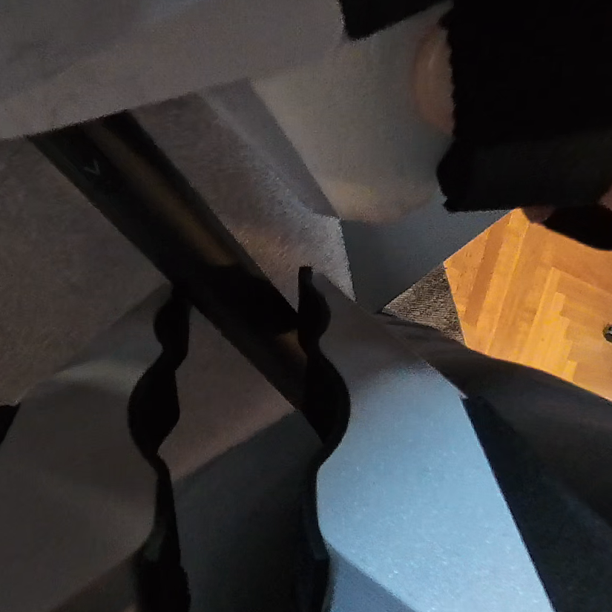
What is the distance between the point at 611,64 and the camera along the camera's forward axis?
0.080 meters

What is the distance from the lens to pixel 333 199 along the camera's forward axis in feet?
0.341

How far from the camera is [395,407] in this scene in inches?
3.71

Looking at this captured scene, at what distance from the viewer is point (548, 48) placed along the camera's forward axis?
0.079 metres

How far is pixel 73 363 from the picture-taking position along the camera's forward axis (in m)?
0.100
